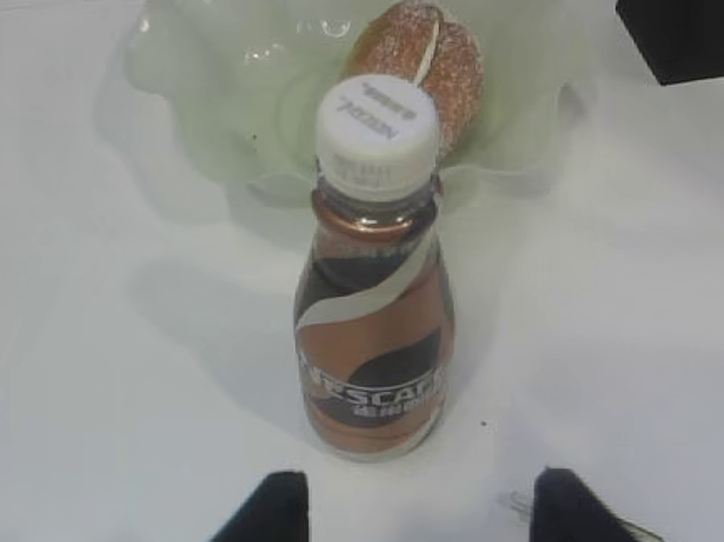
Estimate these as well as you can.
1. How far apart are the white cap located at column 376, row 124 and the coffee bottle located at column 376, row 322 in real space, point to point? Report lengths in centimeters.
Approximately 7 centimeters
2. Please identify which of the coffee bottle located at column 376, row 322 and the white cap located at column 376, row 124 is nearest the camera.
The white cap
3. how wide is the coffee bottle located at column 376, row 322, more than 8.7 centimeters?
No
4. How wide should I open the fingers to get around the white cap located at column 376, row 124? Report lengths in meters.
Approximately 0.03 meters
